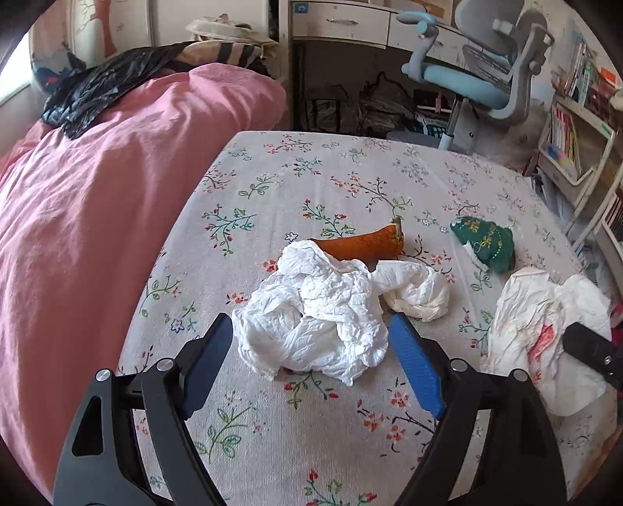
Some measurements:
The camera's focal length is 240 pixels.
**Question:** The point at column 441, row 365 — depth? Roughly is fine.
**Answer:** About 7 centimeters.

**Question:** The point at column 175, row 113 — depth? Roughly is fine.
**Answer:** About 26 centimeters.

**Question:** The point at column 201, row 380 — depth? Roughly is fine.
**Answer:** About 7 centimeters.

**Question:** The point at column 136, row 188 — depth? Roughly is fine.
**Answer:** About 17 centimeters.

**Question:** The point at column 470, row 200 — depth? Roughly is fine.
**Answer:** About 23 centimeters.

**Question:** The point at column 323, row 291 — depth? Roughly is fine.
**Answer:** About 12 centimeters.

